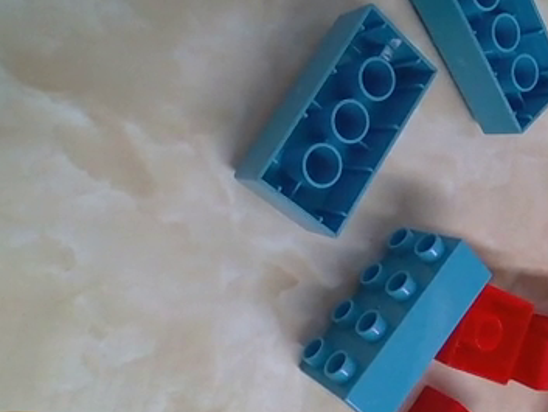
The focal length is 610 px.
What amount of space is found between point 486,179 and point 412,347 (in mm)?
83

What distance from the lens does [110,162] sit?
7.03 inches

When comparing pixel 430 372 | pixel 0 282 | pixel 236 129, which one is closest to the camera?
pixel 0 282

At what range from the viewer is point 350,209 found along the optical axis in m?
0.18

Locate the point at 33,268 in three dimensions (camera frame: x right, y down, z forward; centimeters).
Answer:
(-6.4, 1.7, 17.3)

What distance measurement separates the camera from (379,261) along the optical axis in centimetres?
21.6

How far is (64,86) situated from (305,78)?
0.225 feet

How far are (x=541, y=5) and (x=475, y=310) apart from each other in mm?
126

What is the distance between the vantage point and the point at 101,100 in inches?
6.93

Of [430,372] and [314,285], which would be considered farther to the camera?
[430,372]

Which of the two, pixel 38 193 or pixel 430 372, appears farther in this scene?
pixel 430 372

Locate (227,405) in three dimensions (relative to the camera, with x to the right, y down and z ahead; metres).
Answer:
(-0.015, 0.064, 0.198)

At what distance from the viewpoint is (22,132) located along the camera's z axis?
0.17 meters

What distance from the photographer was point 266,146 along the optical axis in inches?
7.10

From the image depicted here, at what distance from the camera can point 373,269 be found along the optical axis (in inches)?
8.21

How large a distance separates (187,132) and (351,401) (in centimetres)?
9.4

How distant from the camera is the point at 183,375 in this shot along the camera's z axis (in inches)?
7.54

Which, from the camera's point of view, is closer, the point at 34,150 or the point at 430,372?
the point at 34,150

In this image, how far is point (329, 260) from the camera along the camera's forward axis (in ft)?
0.68

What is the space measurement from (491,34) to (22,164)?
0.491ft

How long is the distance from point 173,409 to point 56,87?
0.10m

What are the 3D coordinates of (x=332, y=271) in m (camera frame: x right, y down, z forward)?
(0.021, 0.022, 0.209)

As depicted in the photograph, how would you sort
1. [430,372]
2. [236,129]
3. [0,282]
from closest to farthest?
[0,282] → [236,129] → [430,372]
